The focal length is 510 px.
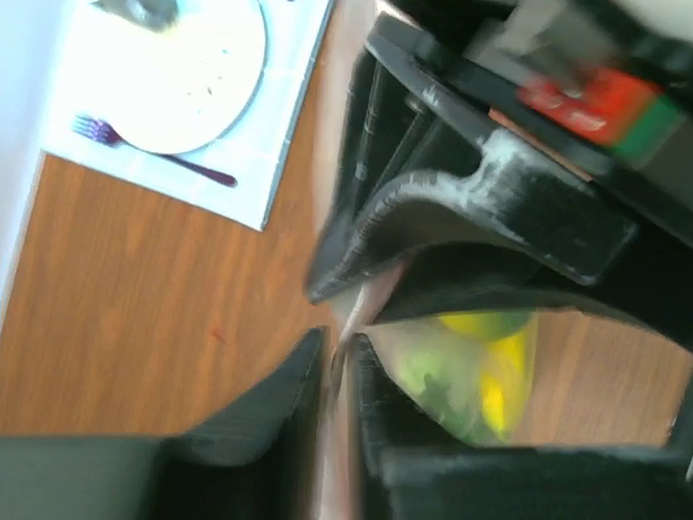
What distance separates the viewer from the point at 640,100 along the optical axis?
0.065 m

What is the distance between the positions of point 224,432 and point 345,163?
0.091 metres

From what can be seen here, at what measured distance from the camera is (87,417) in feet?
1.894

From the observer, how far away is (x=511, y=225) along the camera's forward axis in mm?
79

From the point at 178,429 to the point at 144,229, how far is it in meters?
0.216

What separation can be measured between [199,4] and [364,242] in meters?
0.510

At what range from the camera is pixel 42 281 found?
604 millimetres

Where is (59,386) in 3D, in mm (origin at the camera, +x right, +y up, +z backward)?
(-331, -146, -592)

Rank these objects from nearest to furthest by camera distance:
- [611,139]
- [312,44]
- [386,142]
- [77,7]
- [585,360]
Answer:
1. [611,139]
2. [386,142]
3. [585,360]
4. [312,44]
5. [77,7]

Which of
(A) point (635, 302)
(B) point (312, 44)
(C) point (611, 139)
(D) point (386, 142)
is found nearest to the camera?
(C) point (611, 139)

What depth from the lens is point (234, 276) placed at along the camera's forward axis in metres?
0.518

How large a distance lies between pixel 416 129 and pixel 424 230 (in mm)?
31

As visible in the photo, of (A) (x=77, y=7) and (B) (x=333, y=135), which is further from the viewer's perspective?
(A) (x=77, y=7)

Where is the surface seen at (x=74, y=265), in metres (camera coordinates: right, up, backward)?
(-0.311, -0.007, -0.588)

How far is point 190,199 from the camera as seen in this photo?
533 mm

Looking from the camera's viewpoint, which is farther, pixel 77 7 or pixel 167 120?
pixel 77 7

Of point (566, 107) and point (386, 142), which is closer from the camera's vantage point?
point (566, 107)

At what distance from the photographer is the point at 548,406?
0.416 m

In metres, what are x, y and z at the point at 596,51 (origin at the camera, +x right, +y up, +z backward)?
(0.033, 0.028, -0.065)

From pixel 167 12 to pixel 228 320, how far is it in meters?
0.318

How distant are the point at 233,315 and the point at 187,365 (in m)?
0.077

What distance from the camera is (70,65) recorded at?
58.7 centimetres

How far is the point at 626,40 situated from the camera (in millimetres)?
64
